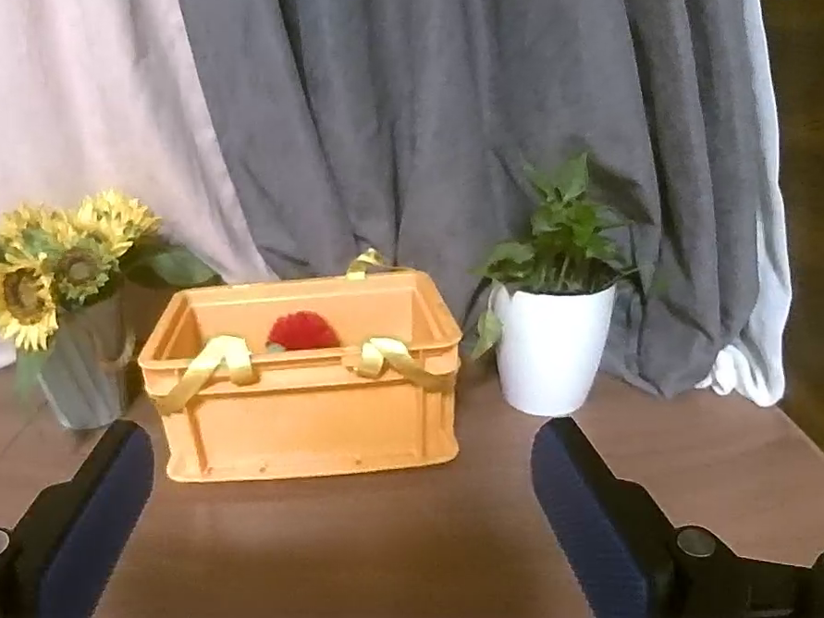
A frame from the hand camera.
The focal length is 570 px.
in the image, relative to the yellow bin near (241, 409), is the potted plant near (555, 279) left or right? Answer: right
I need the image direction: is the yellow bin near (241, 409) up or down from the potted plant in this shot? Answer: down
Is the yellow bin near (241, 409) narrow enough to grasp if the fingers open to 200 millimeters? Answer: No.
